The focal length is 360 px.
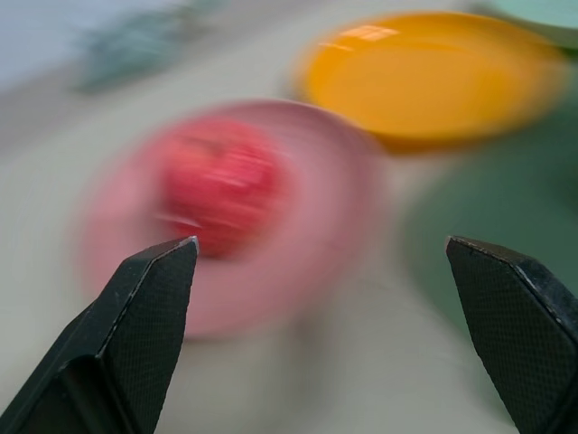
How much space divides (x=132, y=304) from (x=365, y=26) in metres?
0.37

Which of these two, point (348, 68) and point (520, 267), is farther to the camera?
point (348, 68)

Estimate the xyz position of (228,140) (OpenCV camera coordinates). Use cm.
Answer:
(-3.5, -4.5, 20.4)

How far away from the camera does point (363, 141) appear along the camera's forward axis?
0.25m

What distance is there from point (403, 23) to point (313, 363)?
1.128 ft

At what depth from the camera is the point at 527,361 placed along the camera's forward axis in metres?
0.07

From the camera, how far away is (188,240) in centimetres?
9.4

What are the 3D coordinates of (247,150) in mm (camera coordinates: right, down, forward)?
(-24, -39, 207)

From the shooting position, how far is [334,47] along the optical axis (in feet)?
1.14

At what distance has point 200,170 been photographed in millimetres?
186

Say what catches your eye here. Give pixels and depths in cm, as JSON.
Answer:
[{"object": "apple", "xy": [221, 185], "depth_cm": 18.8}]

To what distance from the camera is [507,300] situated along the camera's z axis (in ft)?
0.24

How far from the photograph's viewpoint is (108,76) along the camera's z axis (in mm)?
434

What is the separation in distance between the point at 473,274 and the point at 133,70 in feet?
1.48

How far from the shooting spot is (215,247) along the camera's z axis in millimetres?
207

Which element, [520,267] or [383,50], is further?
[383,50]

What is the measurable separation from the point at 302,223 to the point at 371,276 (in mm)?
54

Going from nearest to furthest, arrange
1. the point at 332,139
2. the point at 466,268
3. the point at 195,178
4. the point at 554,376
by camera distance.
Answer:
the point at 554,376
the point at 466,268
the point at 195,178
the point at 332,139
